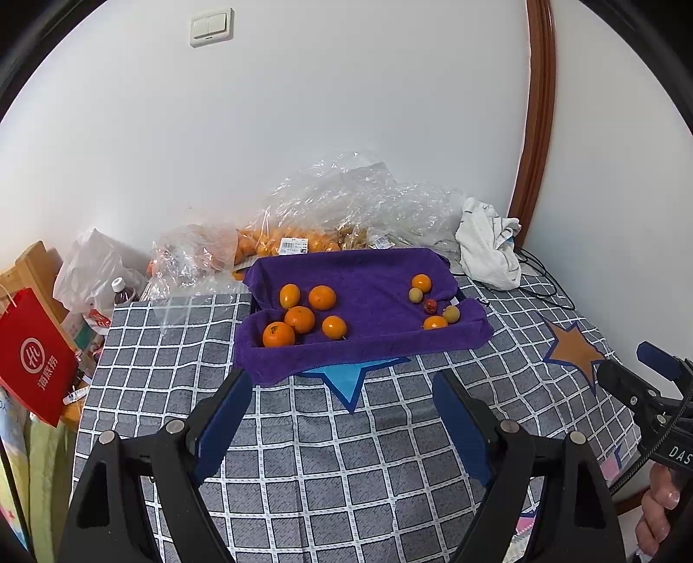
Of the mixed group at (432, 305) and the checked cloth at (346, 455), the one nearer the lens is the checked cloth.
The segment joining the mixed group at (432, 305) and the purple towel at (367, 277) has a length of 13.0 centimetres.
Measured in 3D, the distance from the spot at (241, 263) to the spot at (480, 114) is 67.5 centimetres.
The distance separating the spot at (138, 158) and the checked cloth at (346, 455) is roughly 69.1 centimetres.
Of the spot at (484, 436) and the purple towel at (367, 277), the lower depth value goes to the spot at (484, 436).
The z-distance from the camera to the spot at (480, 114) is 47.7 centimetres.
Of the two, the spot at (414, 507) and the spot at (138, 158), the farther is the spot at (138, 158).
